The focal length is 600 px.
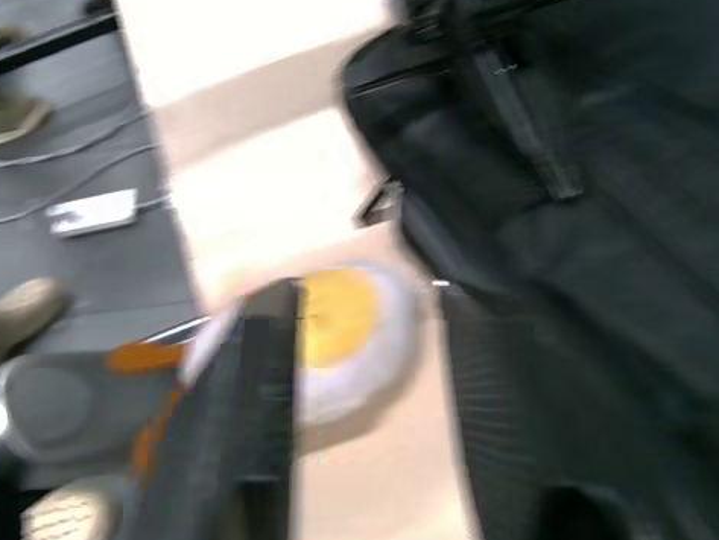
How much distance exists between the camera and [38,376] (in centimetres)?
39.6

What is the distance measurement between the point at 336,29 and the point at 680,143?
0.214 meters

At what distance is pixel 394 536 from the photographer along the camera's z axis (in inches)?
7.27

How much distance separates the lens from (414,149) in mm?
252

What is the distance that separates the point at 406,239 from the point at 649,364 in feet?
0.350

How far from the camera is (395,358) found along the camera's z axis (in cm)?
21.9

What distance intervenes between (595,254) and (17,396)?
0.362m

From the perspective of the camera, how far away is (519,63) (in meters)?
0.229

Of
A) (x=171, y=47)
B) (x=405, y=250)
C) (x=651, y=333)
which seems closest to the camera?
(x=651, y=333)

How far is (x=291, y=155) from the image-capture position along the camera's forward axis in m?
0.298

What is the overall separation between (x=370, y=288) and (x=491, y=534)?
16.4 centimetres

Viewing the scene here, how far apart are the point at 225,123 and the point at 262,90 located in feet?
0.105

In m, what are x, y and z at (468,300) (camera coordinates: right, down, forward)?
(0.016, 0.005, 0.091)

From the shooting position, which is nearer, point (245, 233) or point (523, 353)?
point (523, 353)

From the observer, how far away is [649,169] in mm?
212

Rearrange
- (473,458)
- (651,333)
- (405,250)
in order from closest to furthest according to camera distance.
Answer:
(473,458) → (651,333) → (405,250)

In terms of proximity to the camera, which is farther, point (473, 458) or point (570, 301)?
point (570, 301)

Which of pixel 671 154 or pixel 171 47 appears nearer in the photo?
pixel 671 154

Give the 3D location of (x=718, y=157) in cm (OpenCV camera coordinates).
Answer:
(12.3, -3.9, 21.1)

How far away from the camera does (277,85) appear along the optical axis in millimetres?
335

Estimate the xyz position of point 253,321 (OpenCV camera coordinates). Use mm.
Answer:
(-14, 7, 79)

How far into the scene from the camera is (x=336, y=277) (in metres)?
0.230

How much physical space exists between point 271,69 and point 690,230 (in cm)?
24.2
